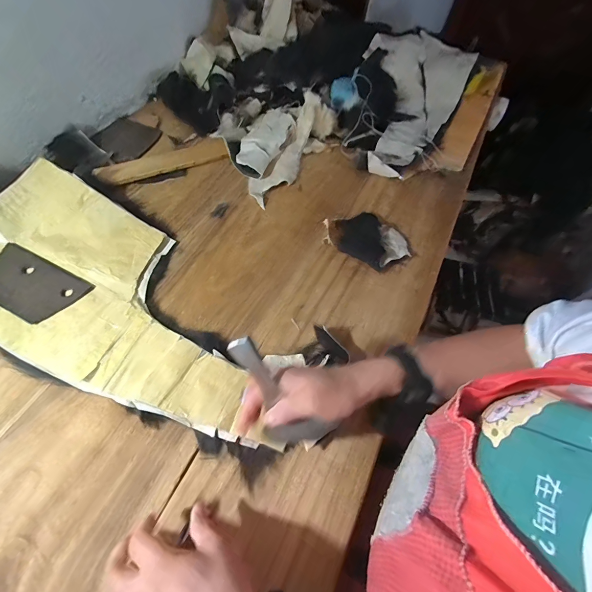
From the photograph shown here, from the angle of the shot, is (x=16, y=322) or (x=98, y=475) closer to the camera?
(x=98, y=475)

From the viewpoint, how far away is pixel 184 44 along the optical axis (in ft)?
2.668

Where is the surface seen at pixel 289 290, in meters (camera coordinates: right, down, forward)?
(-0.012, -0.010, 0.536)

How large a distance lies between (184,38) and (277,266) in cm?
70.0

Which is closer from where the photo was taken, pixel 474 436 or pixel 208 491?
pixel 474 436

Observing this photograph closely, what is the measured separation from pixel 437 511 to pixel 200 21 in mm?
1091

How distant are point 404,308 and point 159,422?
394 millimetres

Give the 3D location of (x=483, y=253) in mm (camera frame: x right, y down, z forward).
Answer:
(1082, -246, 1849)

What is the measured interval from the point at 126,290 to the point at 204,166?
1.068ft

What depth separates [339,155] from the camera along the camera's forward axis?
70.8 centimetres

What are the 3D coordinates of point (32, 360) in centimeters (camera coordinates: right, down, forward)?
(-35.9, 8.8, 43.9)

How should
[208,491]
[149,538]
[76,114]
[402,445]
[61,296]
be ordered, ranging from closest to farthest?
[149,538], [208,491], [402,445], [61,296], [76,114]

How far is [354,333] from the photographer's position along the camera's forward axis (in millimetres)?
496

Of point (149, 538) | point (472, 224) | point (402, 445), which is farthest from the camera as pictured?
point (472, 224)

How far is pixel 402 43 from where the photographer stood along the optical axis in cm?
87.2

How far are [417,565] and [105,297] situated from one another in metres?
0.499

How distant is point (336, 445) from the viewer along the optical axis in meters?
0.409

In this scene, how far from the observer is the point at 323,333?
0.459 meters

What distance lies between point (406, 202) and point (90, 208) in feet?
1.942

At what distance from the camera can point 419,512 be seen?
0.248 metres

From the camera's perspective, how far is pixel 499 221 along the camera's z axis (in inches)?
70.07

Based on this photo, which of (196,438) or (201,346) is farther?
(201,346)

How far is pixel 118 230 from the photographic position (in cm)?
55.3
